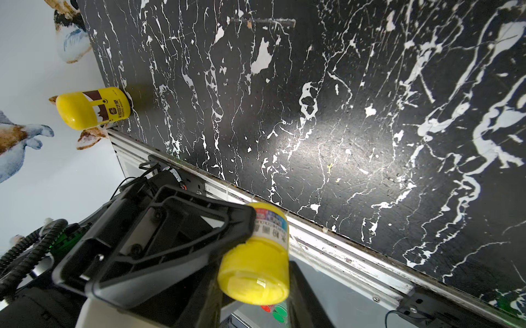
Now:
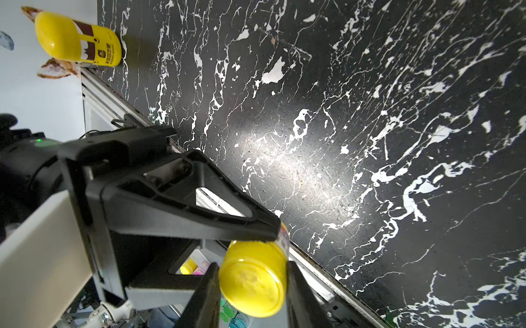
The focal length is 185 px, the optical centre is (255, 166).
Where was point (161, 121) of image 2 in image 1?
[177, 151]
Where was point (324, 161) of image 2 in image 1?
[349, 134]
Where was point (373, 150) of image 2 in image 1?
[410, 97]
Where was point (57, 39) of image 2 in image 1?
[75, 113]
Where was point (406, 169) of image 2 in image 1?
[467, 104]
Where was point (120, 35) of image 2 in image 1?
[123, 88]
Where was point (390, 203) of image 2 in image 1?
[457, 156]
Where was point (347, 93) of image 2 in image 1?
[351, 42]
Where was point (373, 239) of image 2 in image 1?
[445, 207]
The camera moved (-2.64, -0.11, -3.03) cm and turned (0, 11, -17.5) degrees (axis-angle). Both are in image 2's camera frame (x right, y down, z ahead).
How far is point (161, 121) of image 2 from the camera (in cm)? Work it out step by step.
In image 1: (177, 151)
Lens distortion: small
Without the rotation = (177, 151) rotated by (0, -11, 17.5) degrees = (141, 118)
Shift in x = 141 - 161 = -20 px
Pixels from centre = 141 - 255 = -114 px
Depth = (focal length * move right - pixels from centre * move ahead) / shift = (185 * (-2.64) - (-114) * (-3.03)) / (-20) = (-488.4 - 345.42) / (-20) = -833.82 / (-20) = 41.7 cm
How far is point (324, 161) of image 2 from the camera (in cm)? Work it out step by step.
In image 1: (349, 134)
Lens distortion: small
Without the rotation = (349, 134) rotated by (0, -11, 17.5) degrees = (313, 159)
Shift in x = 313 - 324 = -11 px
Pixels from centre = 313 - 255 = 58 px
Depth = (focal length * move right - pixels from centre * move ahead) / shift = (185 * (-2.64) - 58 * (-3.03)) / (-11) = (-488.4 - (-175.74)) / (-11) = -312.66 / (-11) = 28.4 cm
